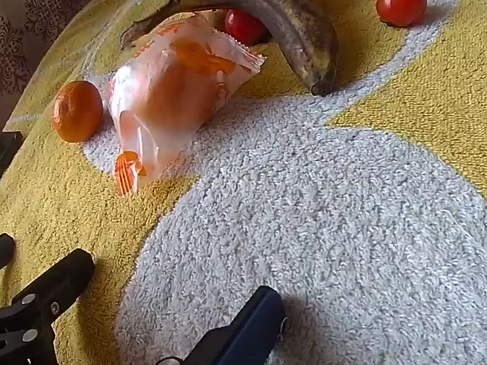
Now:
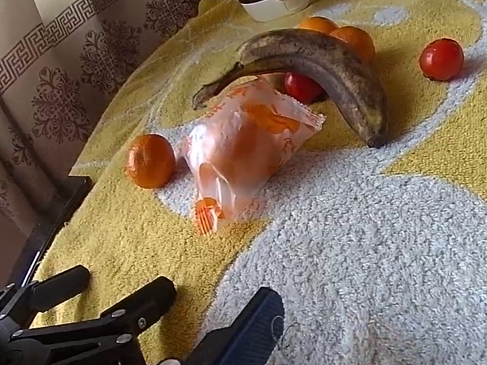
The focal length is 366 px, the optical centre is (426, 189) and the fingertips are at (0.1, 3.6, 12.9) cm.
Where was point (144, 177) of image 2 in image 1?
[68, 129]
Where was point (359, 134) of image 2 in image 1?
[302, 79]
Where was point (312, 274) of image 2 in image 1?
[240, 244]
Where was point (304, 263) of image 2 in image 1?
[232, 231]
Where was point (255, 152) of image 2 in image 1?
[183, 98]
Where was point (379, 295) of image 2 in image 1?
[318, 273]
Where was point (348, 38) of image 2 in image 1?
out of view
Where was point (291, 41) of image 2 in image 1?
out of view
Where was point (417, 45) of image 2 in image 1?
out of view
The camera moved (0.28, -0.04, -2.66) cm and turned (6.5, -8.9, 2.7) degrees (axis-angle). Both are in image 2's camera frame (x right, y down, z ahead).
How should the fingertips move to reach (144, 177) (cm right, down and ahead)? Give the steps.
Same point in image 1: (68, 129)
Lens distortion: too large to triangulate
Depth ~ 20.4 cm
Right of the camera ~ -20.2 cm
Down from the camera ~ -0.9 cm
From the fingertips = (right, down, depth) - fingertips = (-20.2, -0.9, 20.4) - (0.1, 3.6, 12.9) = (-20.3, -4.5, 7.5) cm
Would the fingertips close on that exact spot? no
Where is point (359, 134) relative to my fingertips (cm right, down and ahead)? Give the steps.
Same point in image 1: (302, 79)
Lens distortion: too large to triangulate
Depth ~ 20.1 cm
Right of the camera = (x - centre x) * depth / focal length = (359 - 426) * 20.1 / 366 = -3.7 cm
Down from the camera = (y - centre y) * depth / focal length = (134 - 189) * 20.1 / 366 = -3.0 cm
From the fingertips = (right, down, depth) - fingertips = (-3.7, -3.0, 20.1) - (0.1, 3.6, 12.9) = (-3.8, -6.6, 7.2) cm
Would the fingertips close on that exact spot? no
